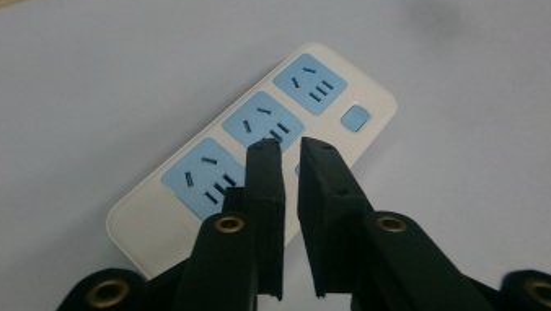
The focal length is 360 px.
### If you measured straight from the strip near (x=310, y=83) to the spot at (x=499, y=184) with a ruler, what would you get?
around 5.6 in

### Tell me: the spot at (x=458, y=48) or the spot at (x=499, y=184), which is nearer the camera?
the spot at (x=499, y=184)

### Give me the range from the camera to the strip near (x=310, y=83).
around 8.2 in

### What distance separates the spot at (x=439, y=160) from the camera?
around 9.4 in

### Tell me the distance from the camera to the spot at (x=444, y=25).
around 11.6 in

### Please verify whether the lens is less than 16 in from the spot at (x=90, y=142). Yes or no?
yes

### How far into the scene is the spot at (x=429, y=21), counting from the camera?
around 11.6 in

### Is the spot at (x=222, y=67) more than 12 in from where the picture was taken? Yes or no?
no

